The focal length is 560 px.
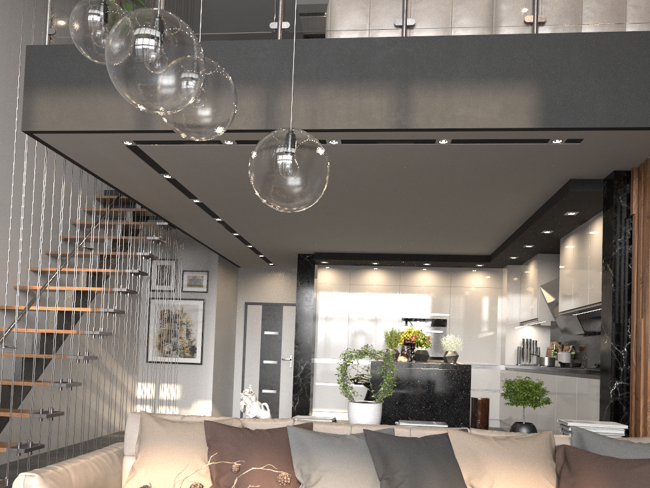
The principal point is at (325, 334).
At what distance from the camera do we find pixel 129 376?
819cm

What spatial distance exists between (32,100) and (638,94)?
13.0 feet

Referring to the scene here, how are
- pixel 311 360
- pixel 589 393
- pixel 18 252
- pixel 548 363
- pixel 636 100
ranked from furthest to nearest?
pixel 311 360, pixel 548 363, pixel 18 252, pixel 589 393, pixel 636 100

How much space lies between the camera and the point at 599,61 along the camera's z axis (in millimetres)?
3433

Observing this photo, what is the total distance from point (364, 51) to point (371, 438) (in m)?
2.48

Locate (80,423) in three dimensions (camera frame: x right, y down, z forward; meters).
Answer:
(-3.03, 1.10, 6.88)

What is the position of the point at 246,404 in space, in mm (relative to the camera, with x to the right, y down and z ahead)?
(-491, 438, 3483)

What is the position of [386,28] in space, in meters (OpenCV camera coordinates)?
(0.41, -2.01, 3.66)

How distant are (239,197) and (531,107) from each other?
2.77 meters

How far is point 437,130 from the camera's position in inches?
140

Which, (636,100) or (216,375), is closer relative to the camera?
(636,100)

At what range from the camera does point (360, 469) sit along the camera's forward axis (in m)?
2.72

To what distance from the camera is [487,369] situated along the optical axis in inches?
316

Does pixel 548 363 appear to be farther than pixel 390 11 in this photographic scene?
Yes

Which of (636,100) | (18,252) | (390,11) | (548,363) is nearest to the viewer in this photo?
(636,100)

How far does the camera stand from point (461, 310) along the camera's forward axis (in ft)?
26.6

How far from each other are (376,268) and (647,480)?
611cm

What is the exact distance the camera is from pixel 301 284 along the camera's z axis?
8.03 m

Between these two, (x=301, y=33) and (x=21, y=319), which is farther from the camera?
(x=301, y=33)

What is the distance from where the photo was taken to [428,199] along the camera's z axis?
5099mm

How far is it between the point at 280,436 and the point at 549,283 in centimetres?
469

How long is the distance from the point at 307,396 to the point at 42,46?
5.30 metres

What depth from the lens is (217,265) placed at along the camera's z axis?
8.38m
